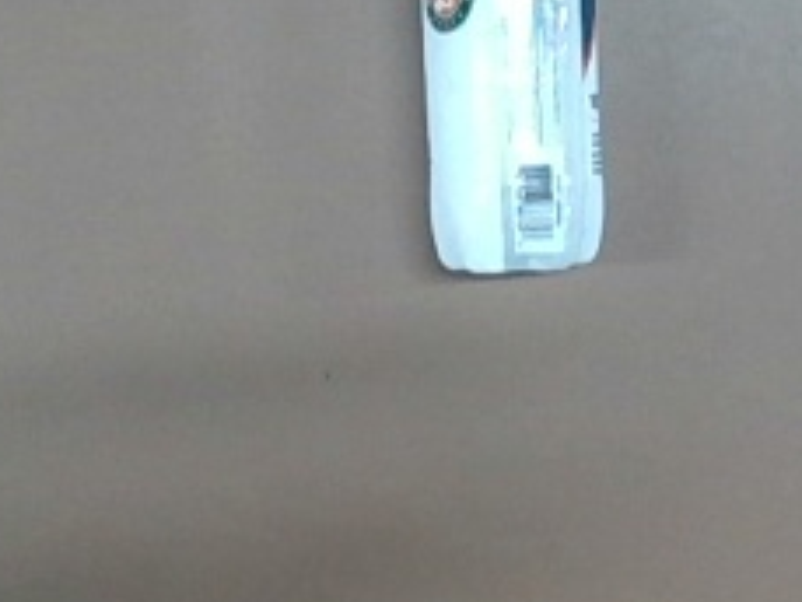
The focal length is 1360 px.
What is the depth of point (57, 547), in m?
0.665
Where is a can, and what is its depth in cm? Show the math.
Pixel: (509, 8)
Edge pixels: (421, 11), (596, 5)
Size in the image = √((596 - 421)² + (11 - 5)²) = 175 px
Physical size ≈ 7.2 cm
Depth = focal length · physical size / size in the image = 1360 · 7.2 / 175 = 56.0 cm
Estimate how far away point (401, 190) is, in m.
0.630
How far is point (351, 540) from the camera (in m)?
0.662
